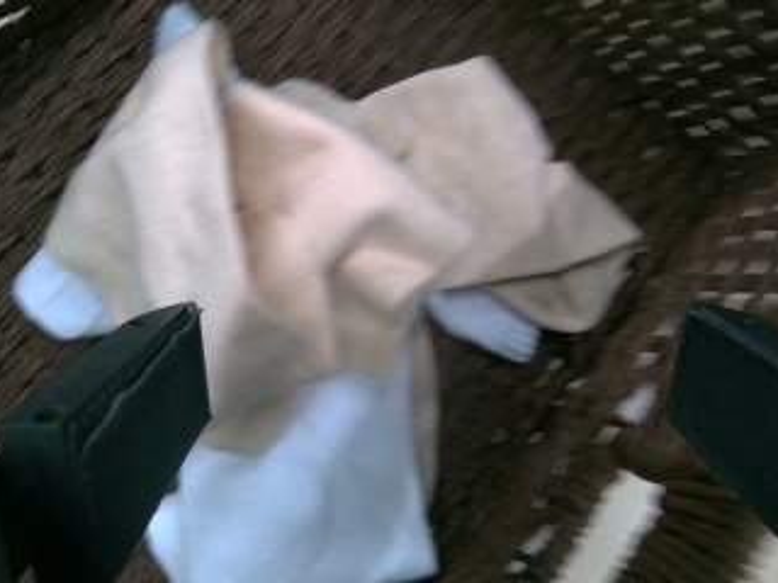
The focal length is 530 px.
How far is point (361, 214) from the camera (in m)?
0.138
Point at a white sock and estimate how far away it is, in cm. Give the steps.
Pixel: (472, 314)
Opposite edges: (429, 296), (536, 343)
Span in the image = sqrt((536 - 429)^2 + (343 - 296)^2) = 117 px
Real span: about 4.5 cm
Distance from the camera = focal length * real span / span in the image = 530 * 4.5 / 117 = 20.4 cm
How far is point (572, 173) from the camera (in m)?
0.200
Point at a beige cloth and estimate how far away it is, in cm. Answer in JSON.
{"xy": [246, 212], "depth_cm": 14.6}
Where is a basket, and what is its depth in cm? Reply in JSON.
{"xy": [716, 103], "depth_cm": 20.8}
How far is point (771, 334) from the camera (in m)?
0.078
